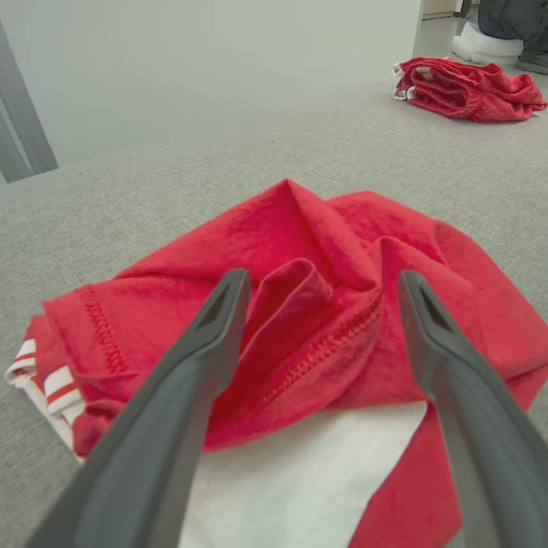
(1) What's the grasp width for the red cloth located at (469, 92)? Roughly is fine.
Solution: about 58 mm
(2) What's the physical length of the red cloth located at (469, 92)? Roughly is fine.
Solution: about 186 mm
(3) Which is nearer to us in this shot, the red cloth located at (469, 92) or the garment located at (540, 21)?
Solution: the red cloth
